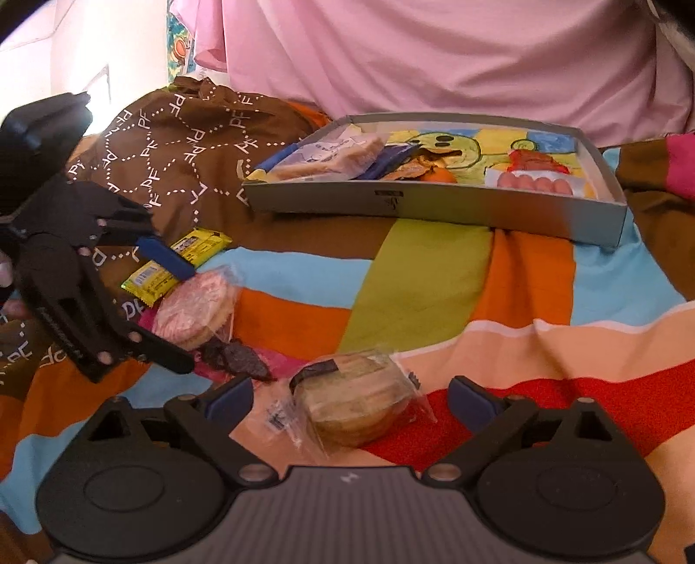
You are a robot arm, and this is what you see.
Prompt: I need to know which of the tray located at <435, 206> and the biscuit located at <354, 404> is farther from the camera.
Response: The tray, it's more distant.

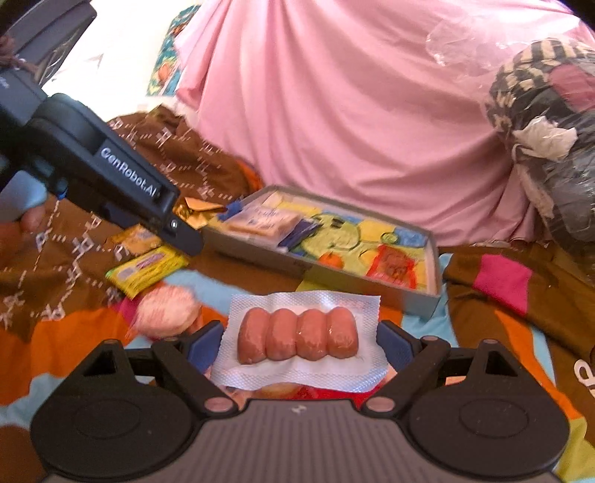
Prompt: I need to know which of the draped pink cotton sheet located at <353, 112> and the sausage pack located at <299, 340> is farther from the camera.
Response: The draped pink cotton sheet, it's more distant.

